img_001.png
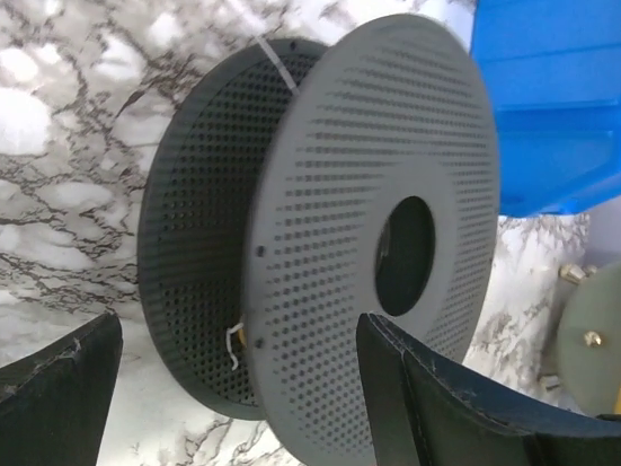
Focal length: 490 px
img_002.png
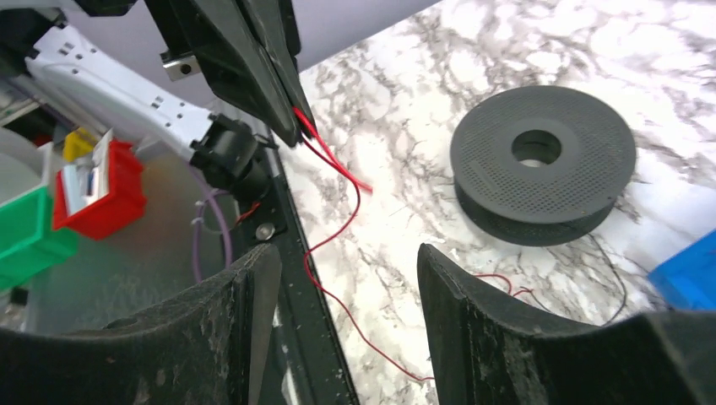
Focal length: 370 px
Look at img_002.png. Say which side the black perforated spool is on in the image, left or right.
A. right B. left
A. right
